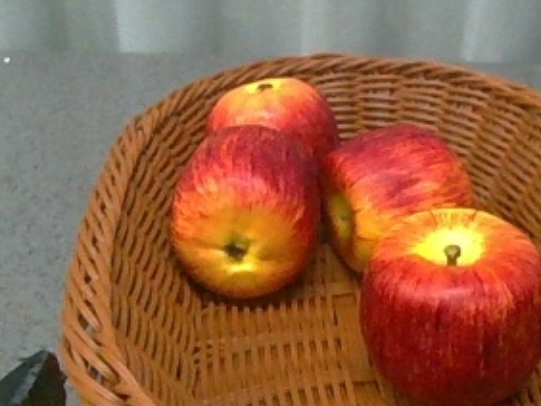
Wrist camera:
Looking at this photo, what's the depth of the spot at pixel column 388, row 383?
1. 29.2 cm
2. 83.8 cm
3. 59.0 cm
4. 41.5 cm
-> 1
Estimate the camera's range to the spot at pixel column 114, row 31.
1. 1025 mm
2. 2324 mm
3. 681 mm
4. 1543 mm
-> 3
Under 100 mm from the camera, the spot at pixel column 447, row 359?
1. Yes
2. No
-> 2
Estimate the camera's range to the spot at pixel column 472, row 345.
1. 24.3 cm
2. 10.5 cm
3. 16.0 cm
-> 1
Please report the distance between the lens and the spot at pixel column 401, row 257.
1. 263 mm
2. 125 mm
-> 1
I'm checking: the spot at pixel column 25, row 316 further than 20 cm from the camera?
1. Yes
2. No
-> 1
